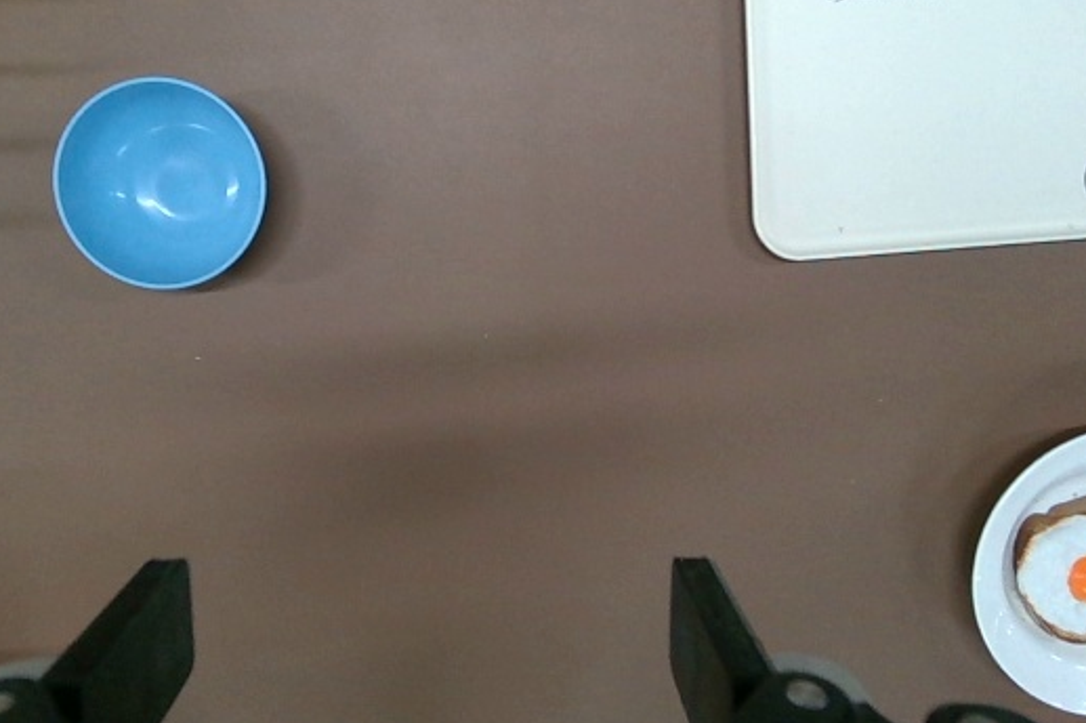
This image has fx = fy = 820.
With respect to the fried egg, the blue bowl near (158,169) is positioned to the left in the frame.
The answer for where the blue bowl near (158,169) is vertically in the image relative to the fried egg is up.
